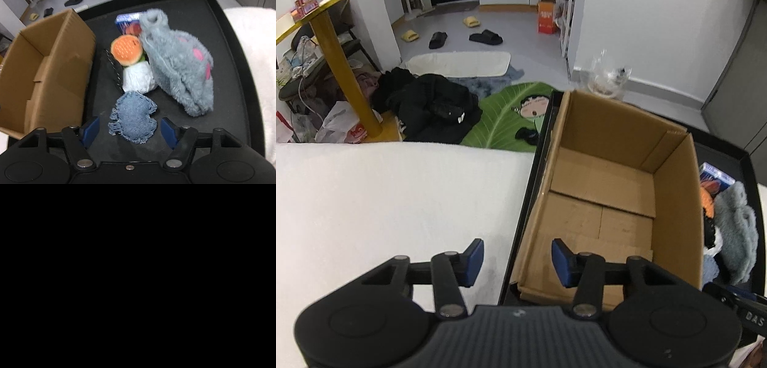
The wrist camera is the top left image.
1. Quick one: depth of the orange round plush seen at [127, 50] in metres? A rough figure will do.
0.21
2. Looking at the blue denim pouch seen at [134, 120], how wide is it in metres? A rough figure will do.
0.06
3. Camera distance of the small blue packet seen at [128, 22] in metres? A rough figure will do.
0.21
